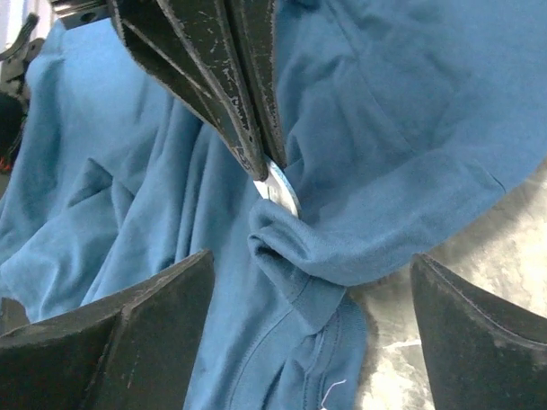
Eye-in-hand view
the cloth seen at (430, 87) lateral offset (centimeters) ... 6.7 to the right
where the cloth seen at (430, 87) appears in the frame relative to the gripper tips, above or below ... above
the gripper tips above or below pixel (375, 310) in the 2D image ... above
